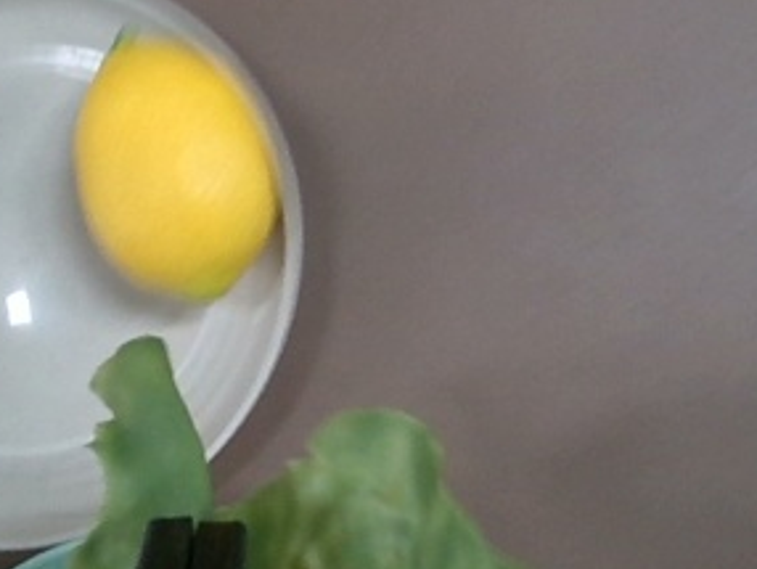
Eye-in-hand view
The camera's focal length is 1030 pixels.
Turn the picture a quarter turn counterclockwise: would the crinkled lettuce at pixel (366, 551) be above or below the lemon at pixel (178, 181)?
above

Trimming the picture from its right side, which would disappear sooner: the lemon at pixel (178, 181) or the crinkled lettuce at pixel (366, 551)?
the crinkled lettuce

